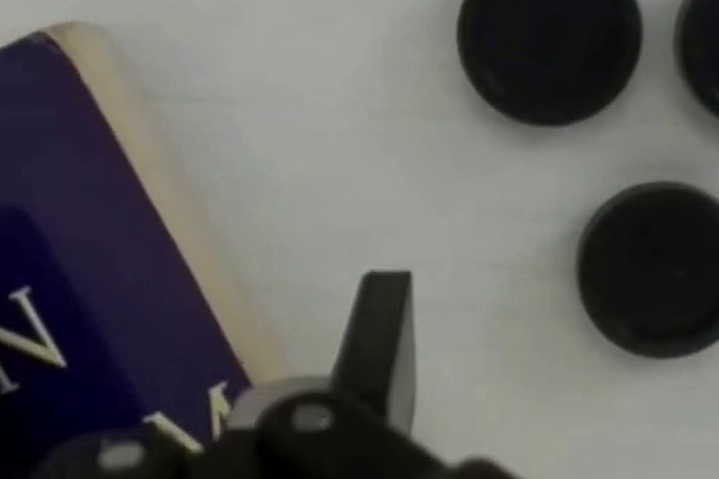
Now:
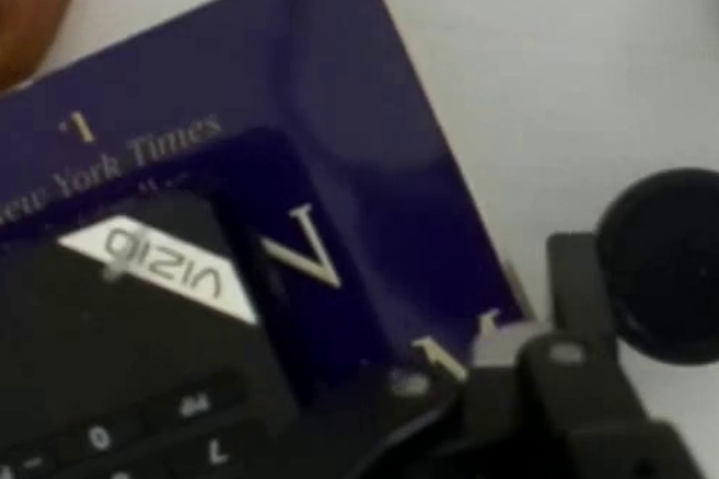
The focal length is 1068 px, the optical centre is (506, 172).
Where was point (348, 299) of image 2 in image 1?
[82, 376]
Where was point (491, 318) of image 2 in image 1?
[220, 390]
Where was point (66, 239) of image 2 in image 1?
out of view
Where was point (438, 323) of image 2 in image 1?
[169, 398]
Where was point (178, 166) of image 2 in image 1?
out of view
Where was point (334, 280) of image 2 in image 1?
[58, 360]
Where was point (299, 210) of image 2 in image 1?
[18, 293]
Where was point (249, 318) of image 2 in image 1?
out of view
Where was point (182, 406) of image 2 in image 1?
out of view
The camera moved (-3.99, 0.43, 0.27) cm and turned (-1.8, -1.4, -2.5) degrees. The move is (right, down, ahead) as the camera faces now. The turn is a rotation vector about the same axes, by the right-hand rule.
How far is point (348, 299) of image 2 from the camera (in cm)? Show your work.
Match in image 1: (82, 376)
Lens distortion: small
Without the rotation = (82, 376) rotated by (1.8, 1.4, 2.5) degrees = (106, 322)
Parallax in x = 106 - 348 = -242 px
Pixels from centre = 106 - 506 = -400 px
Depth = (focal length * move right - pixels from centre * move ahead) / parallax = (1068 * (-3.99) - (-400) * 0.27) / (-242) = (-4261.32 - (-108)) / (-242) = -4153.32 / (-242) = 17.2 cm
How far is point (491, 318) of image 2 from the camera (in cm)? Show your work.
Match in image 1: (220, 390)
Lens distortion: small
Without the rotation = (220, 390) rotated by (1.8, 1.4, 2.5) degrees = (241, 342)
Parallax in x = 241 - 491 = -250 px
Pixels from centre = 241 - 506 = -265 px
Depth = (focal length * move right - pixels from centre * move ahead) / parallax = (1068 * (-3.99) - (-265) * 0.27) / (-250) = (-4261.32 - (-71.55)) / (-250) = -4189.77 / (-250) = 16.8 cm
